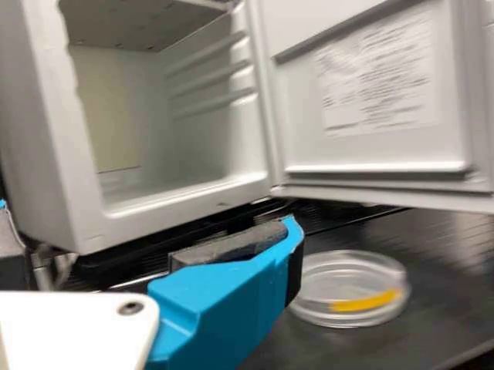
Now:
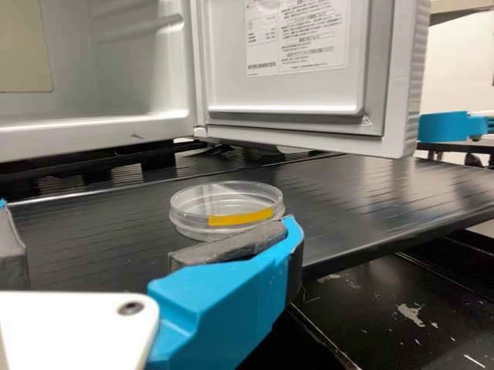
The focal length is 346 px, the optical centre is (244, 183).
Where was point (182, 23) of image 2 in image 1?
[254, 95]
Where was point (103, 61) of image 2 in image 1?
[180, 134]
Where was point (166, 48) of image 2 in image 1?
[240, 118]
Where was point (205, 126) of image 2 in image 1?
[282, 186]
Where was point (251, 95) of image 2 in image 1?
[332, 156]
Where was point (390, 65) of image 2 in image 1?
[492, 120]
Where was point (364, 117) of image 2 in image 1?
[469, 173]
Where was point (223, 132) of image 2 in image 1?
[302, 192]
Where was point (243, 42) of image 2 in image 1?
[319, 106]
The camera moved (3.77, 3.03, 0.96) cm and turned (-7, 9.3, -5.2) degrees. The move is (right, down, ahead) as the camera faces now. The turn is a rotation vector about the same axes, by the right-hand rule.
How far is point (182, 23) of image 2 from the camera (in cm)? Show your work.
In image 1: (254, 95)
Lens distortion: small
Corrected for the turn = (254, 95) rotated by (7, -9.3, 5.2) degrees = (207, 46)
Parallax in x = 207 − 182 = 25 px
Pixels from centre = 207 − 244 = -37 px
Depth = (focal length × move right − pixels from centre × move ahead) ÷ parallax = (346 × 3.77 − (-37) × 0.96) ÷ 25 = (1304.42 − (-35.52)) ÷ 25 = 1339.94 ÷ 25 = 53.6 cm
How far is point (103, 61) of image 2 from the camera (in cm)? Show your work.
In image 1: (180, 134)
Lens distortion: small
Corrected for the turn = (180, 134) rotated by (7, -9.3, 5.2) degrees = (124, 78)
Parallax in x = 124 − 103 = 21 px
Pixels from centre = 124 − 244 = -120 px
Depth = (focal length × move right − pixels from centre × move ahead) ÷ parallax = (346 × 3.77 − (-120) × 0.96) ÷ 21 = (1304.42 − (-115.2)) ÷ 21 = 1419.62 ÷ 21 = 67.6 cm
